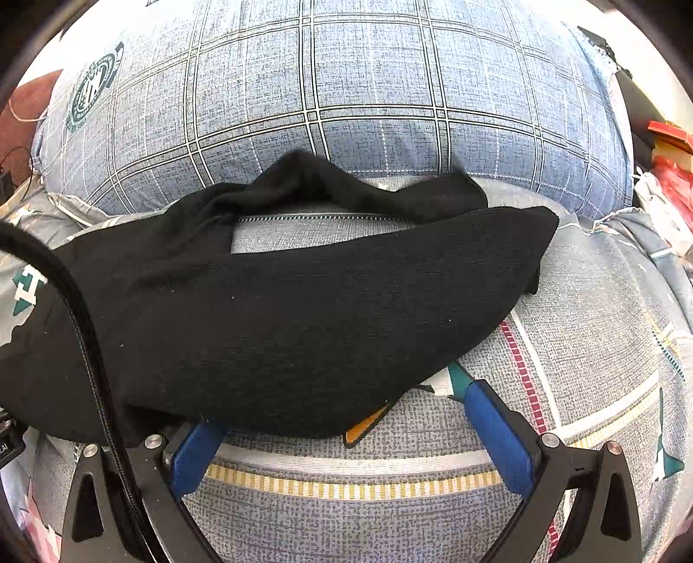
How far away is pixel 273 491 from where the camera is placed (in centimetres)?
8.6

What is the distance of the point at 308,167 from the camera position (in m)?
0.214

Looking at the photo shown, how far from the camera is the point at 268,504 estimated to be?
82 millimetres

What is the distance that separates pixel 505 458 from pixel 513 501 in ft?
0.123

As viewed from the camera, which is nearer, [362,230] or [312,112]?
[362,230]

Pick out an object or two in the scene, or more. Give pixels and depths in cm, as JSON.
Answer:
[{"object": "checked pillow", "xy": [346, 86], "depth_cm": 24.2}]

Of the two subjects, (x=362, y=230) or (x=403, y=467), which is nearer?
(x=403, y=467)

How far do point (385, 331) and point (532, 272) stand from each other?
0.357 ft

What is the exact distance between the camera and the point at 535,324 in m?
0.138

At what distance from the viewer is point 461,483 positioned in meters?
0.084

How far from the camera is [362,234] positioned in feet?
0.687

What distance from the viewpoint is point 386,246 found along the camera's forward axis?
5.48 inches

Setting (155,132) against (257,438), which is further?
(155,132)

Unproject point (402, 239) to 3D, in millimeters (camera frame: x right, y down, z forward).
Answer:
(30, -37, 142)

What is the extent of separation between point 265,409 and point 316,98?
0.328 meters

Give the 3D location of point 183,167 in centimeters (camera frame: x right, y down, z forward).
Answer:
(-22.2, -18.8, 27.6)

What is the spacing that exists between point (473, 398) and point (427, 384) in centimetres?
2.4

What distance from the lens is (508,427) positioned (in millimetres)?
70
